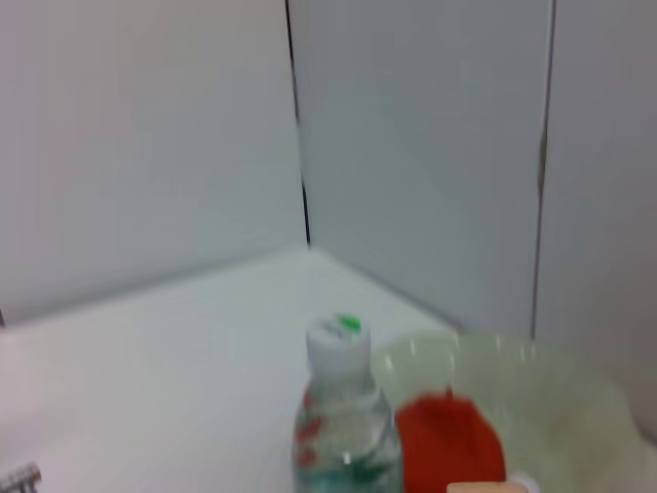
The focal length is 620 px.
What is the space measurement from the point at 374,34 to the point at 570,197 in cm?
28.4

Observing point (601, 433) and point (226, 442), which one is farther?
point (226, 442)

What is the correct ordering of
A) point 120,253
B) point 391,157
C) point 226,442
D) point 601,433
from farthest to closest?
point 120,253, point 391,157, point 226,442, point 601,433

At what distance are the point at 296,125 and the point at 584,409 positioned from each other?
53.4 cm

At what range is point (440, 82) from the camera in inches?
23.06

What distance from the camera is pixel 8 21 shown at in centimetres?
64.5

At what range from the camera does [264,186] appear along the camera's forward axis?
2.780 feet

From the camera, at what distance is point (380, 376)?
51.5cm

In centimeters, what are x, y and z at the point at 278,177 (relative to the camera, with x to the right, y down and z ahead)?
(-7.8, -9.7, 85.4)

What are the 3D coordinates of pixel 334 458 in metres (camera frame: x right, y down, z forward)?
(-0.001, 0.105, 0.312)

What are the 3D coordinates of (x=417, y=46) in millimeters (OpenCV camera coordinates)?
(79, -194, 602)

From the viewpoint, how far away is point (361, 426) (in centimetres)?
31.3

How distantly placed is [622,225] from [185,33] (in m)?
0.532

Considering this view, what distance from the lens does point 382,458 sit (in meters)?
0.316

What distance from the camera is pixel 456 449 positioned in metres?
0.399

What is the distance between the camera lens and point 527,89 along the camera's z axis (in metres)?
0.502

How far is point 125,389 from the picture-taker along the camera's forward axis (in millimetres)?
589

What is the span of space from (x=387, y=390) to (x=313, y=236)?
0.405m

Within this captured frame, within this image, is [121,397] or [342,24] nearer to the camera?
[121,397]

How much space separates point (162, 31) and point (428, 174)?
354mm

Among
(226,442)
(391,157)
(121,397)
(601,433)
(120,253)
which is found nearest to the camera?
(601,433)

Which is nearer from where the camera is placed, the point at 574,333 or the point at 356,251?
the point at 574,333

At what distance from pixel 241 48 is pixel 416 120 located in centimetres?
27.4
